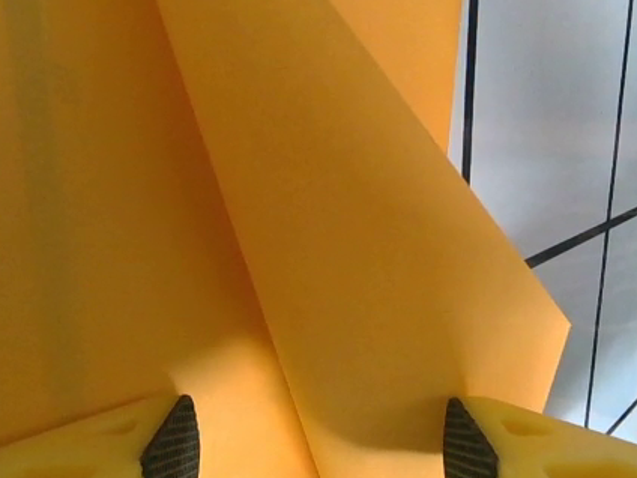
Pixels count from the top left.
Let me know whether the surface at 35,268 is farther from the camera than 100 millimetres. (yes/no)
No.
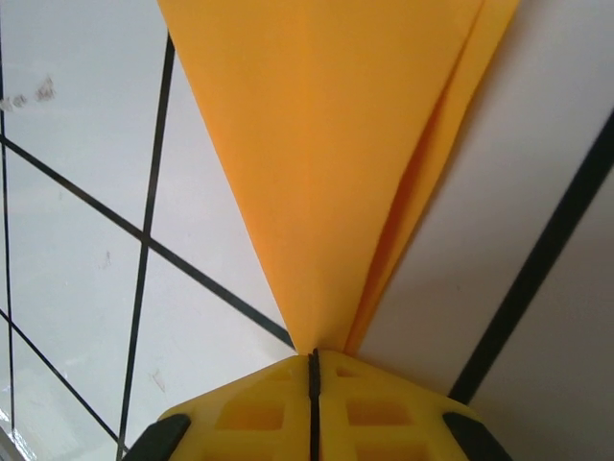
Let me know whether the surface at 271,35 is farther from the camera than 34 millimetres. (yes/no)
Yes.
